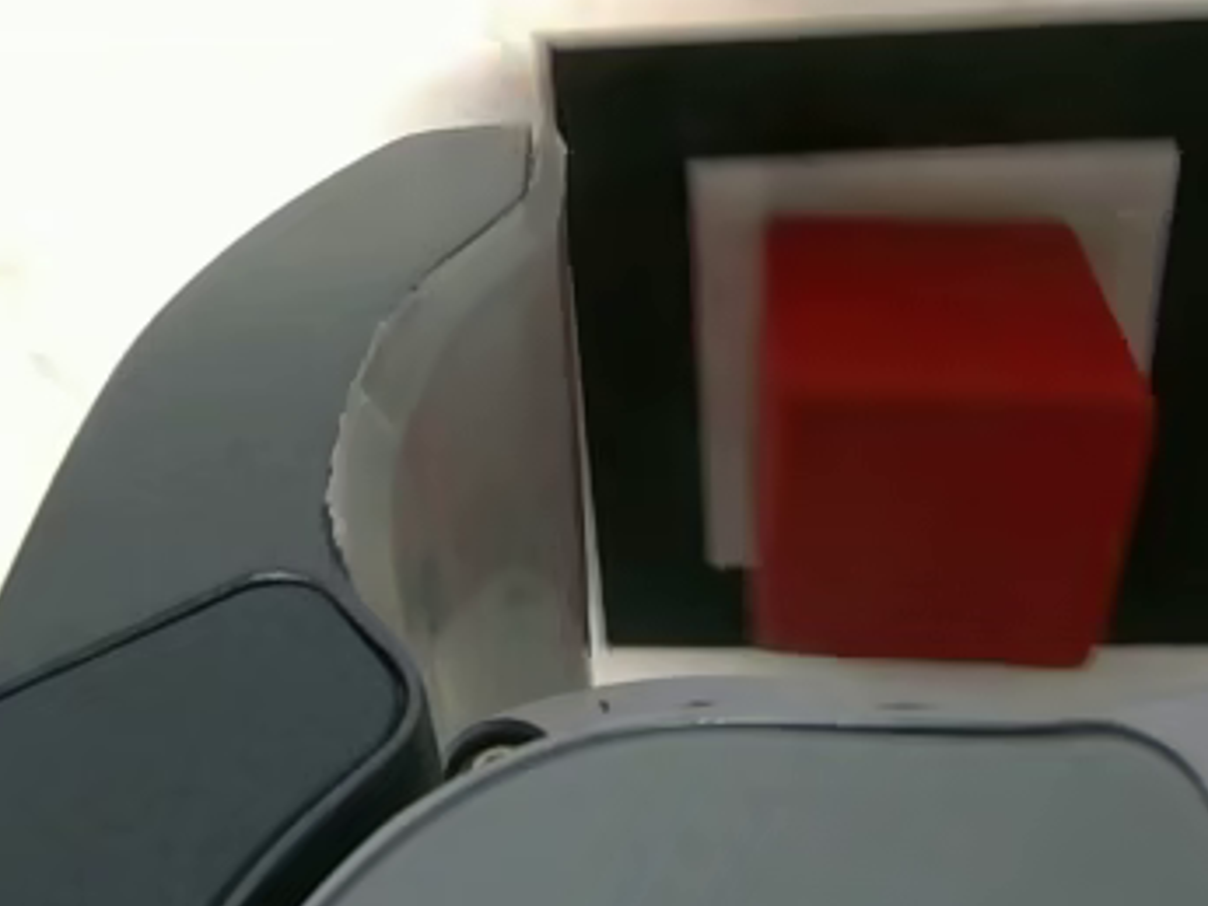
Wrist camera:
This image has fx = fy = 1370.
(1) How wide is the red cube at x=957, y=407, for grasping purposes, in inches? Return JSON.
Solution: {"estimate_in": 1.7}
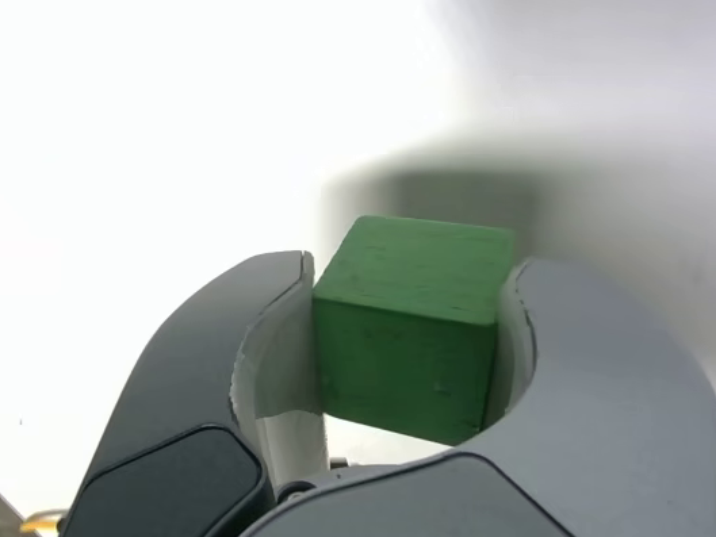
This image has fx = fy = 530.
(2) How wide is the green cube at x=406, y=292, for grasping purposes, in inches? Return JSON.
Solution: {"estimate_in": 1.5}
